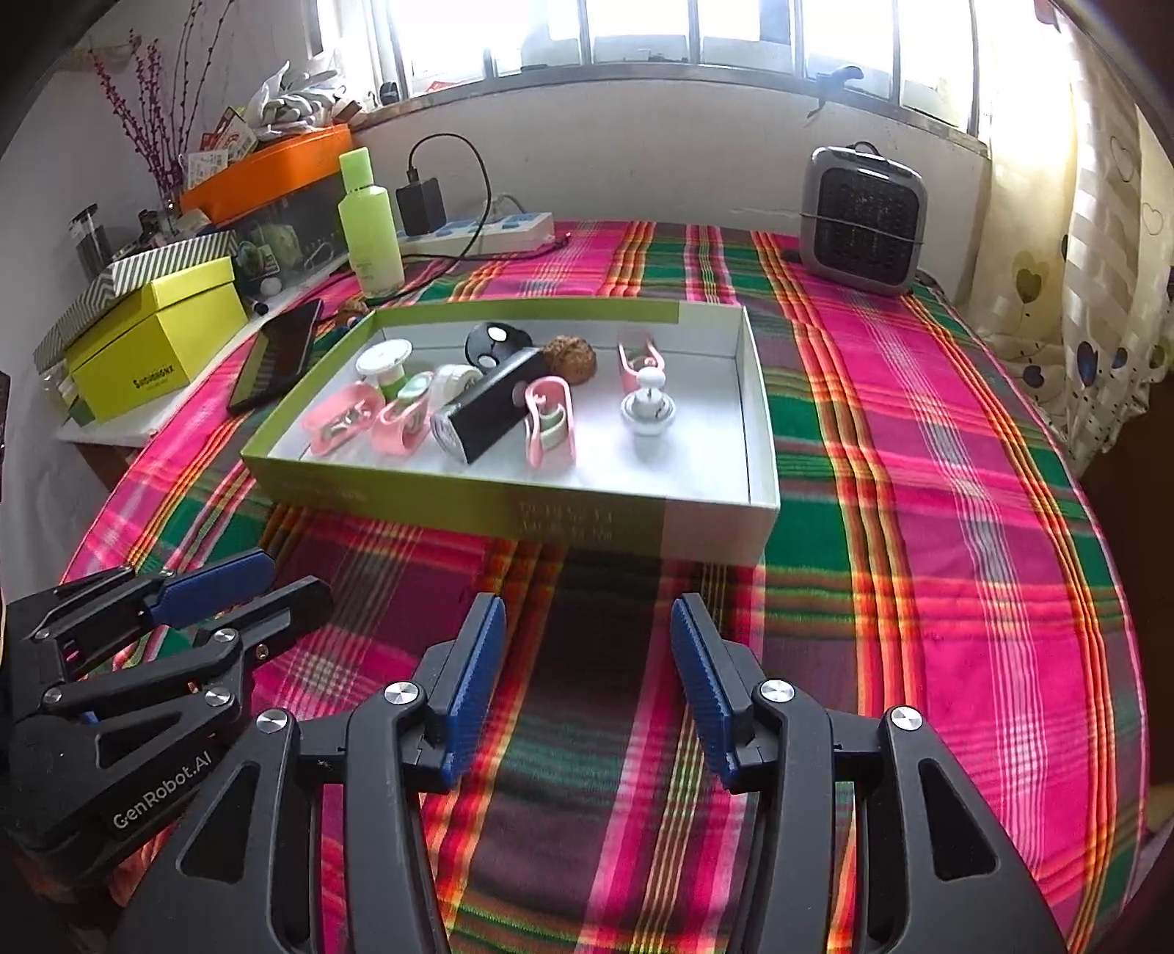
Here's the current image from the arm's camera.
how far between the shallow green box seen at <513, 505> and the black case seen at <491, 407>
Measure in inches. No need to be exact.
3

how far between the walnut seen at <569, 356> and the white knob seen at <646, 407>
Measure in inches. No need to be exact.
2

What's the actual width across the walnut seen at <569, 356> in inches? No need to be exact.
1

